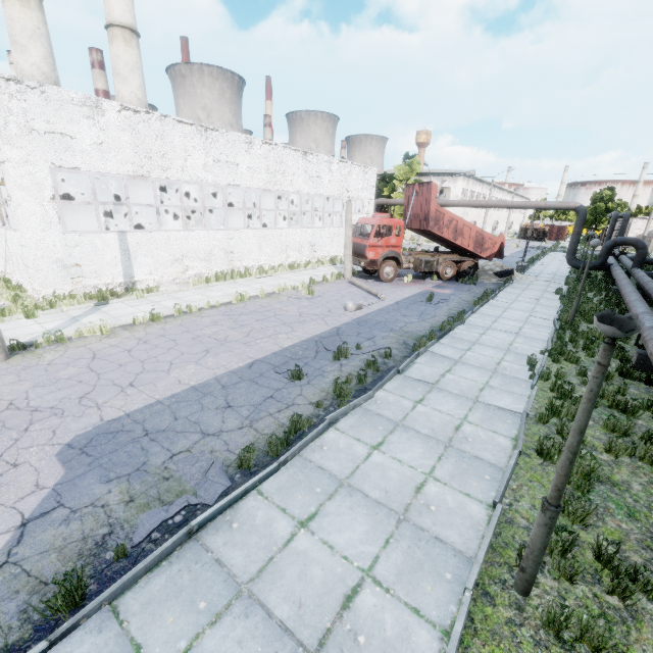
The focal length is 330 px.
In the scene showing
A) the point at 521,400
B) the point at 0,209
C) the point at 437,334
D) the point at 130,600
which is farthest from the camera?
the point at 0,209

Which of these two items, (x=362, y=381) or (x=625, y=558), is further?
(x=362, y=381)

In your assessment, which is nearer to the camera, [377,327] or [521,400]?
[521,400]

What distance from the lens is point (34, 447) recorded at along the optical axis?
222 inches

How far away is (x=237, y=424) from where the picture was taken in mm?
6457

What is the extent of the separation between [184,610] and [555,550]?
4.45m

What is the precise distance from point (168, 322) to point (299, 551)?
983cm

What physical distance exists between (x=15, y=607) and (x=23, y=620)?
0.71ft

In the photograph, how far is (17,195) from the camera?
12.0 metres

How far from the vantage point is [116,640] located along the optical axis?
318cm

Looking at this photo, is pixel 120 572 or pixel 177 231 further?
pixel 177 231

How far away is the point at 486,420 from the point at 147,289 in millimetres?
15029

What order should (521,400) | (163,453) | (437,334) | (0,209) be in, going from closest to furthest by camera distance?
(163,453), (521,400), (437,334), (0,209)

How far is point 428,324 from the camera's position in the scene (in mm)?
12812

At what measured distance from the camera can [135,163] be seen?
48.6 ft

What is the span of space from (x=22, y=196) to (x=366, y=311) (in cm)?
1386

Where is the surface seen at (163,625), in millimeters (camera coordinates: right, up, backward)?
(-1664, -3061, -3338)

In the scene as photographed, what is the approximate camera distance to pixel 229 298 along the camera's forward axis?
48.3 feet

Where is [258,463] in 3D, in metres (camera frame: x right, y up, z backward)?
(-1.14, -2.31, -5.50)

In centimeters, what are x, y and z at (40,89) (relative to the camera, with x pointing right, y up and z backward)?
(-1040, 862, -1186)

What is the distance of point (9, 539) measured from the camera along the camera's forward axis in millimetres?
4117

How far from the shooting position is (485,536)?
427cm

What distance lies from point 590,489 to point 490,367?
4487 mm
